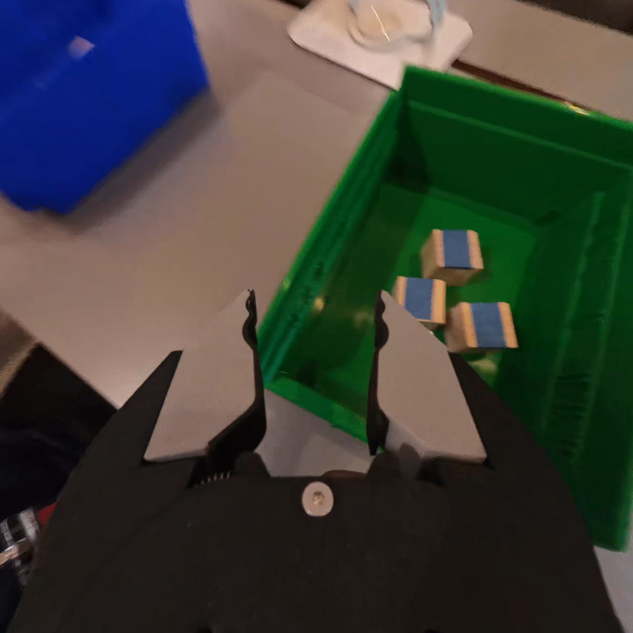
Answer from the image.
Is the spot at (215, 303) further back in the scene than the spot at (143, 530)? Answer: Yes
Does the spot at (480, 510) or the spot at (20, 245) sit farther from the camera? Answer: spot at (20, 245)
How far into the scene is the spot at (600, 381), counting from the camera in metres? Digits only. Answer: 0.164
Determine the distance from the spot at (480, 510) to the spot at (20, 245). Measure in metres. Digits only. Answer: 0.474
